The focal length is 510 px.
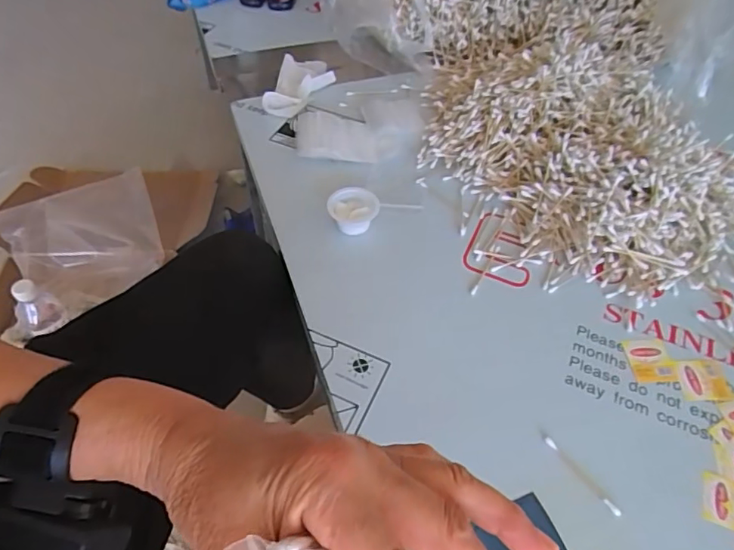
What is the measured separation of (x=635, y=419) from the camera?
1.437 feet

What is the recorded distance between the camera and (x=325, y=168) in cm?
62.0

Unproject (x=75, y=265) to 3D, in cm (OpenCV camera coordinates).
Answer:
(-57.0, -1.9, 100.1)

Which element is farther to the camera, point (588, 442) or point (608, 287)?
point (608, 287)

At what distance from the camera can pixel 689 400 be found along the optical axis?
1.477ft

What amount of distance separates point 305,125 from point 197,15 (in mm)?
393

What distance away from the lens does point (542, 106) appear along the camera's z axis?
1.992 ft

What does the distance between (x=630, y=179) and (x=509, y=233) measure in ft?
0.450

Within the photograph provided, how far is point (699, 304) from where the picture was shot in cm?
51.0

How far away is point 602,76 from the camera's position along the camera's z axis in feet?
2.047

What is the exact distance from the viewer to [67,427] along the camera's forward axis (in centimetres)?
21.8

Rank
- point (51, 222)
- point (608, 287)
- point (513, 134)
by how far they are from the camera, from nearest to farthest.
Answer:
point (608, 287) → point (513, 134) → point (51, 222)

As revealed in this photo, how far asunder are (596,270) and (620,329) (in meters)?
0.067

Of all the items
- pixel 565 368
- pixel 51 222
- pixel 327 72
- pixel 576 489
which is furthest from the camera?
pixel 51 222

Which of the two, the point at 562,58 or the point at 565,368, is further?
the point at 562,58

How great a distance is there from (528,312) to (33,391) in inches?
16.17

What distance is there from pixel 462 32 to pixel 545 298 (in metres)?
0.410

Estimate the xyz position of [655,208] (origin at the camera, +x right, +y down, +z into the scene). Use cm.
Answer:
(29.6, -6.8, 52.5)

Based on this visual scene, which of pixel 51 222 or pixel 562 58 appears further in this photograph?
pixel 51 222

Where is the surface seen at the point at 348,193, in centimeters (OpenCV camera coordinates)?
(-2.0, -8.8, 55.7)

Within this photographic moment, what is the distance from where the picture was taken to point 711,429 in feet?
1.423

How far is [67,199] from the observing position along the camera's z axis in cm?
102.2

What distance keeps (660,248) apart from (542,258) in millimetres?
120
